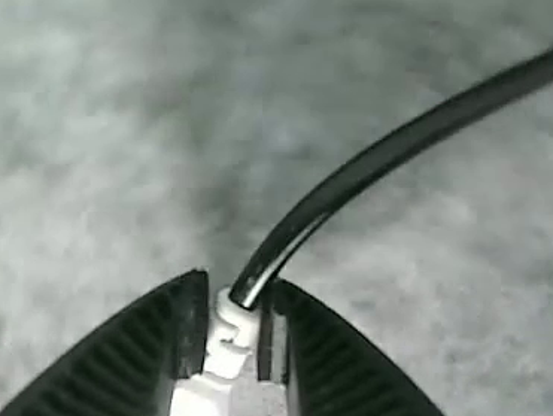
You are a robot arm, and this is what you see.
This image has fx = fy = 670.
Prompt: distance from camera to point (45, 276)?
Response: About 13.4 cm.

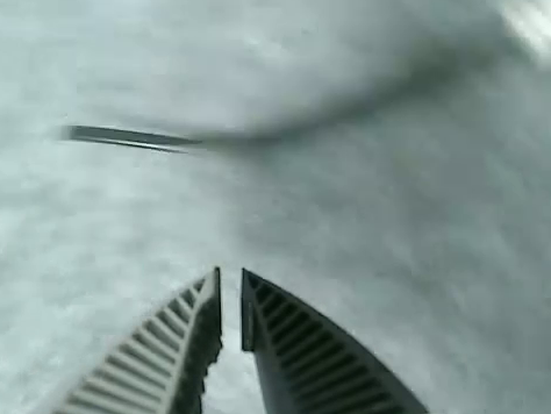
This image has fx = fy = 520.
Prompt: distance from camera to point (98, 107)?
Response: About 16.0 cm.

